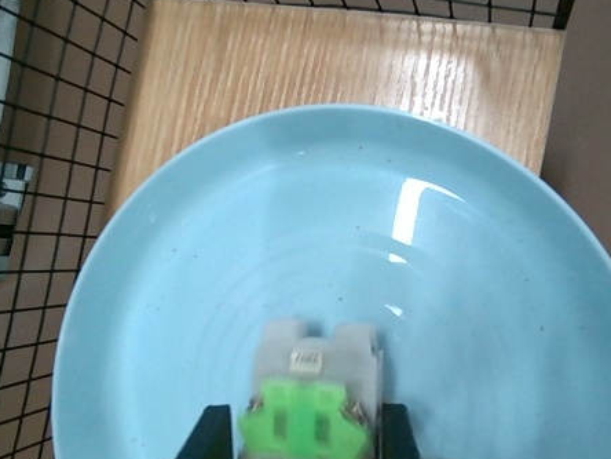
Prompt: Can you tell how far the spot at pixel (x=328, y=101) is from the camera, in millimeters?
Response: 185 millimeters.

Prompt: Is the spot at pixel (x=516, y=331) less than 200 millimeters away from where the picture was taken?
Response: Yes.

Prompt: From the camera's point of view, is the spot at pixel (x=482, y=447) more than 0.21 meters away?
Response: No.

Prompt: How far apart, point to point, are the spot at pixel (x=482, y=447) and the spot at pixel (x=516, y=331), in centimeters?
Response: 3.7 centimeters.

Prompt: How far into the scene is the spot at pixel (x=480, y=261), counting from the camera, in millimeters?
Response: 160 millimeters.

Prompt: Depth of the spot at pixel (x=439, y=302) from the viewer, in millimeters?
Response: 166 millimeters.

